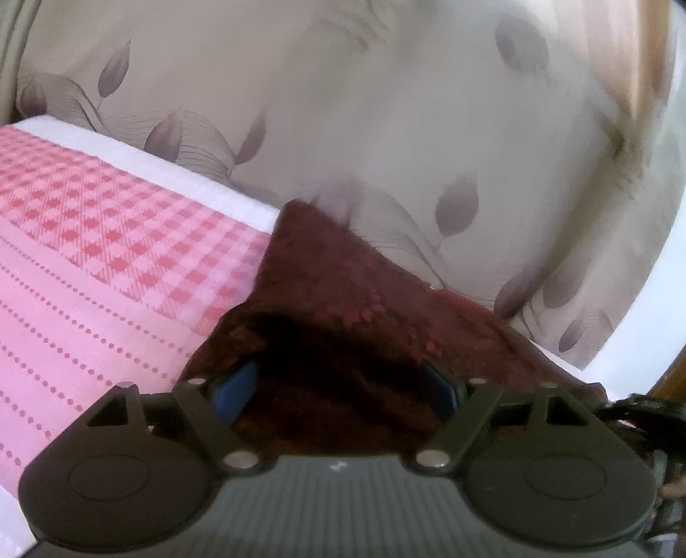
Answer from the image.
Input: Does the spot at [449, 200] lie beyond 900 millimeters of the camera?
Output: no
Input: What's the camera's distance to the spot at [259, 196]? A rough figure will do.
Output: 378 millimeters
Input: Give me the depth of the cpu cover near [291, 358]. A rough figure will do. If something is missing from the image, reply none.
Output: none
